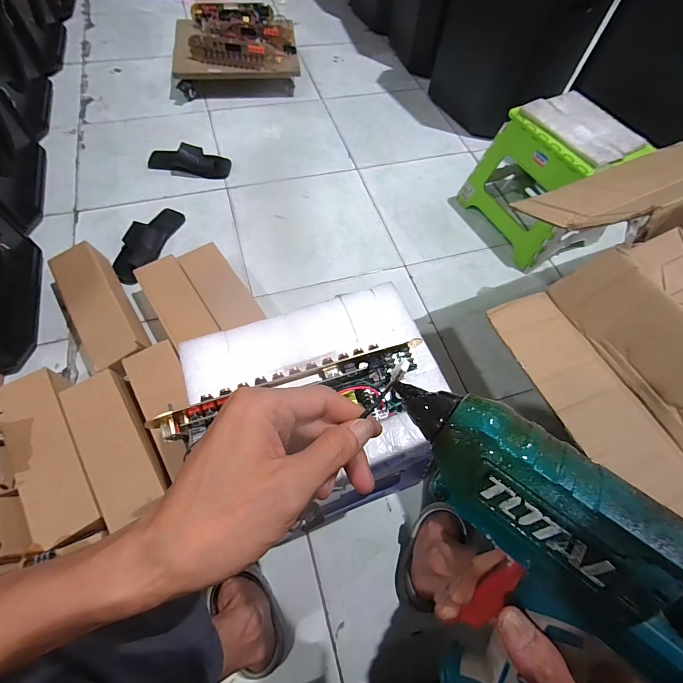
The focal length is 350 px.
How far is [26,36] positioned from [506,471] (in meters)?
1.659

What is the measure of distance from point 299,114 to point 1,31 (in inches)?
35.42

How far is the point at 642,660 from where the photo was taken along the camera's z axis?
14.2 centimetres

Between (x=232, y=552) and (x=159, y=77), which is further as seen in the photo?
(x=159, y=77)

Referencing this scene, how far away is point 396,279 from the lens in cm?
88.1

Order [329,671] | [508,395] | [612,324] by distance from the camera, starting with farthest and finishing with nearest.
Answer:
[508,395] > [329,671] > [612,324]

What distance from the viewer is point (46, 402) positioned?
62.0 cm

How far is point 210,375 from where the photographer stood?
0.407m

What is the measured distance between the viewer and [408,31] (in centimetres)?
126.1

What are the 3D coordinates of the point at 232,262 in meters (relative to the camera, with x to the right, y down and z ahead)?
(-0.274, -0.201, 0.878)

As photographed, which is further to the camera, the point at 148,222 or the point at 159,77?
the point at 159,77

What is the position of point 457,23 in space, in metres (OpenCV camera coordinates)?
(0.360, -0.985, 1.070)

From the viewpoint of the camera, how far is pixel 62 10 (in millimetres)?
1304

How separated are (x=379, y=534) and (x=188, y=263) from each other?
0.671 m

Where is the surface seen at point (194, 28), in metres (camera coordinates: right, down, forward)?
(-0.507, -1.084, 1.205)

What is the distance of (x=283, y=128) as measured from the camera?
1.135m

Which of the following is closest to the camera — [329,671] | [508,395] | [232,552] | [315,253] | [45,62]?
[232,552]

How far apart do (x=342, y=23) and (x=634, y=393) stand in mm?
1832

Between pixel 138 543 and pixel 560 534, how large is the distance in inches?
7.19

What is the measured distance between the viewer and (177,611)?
348 mm

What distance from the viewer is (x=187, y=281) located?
0.746m

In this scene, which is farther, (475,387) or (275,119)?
(275,119)

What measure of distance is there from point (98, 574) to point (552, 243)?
990 mm
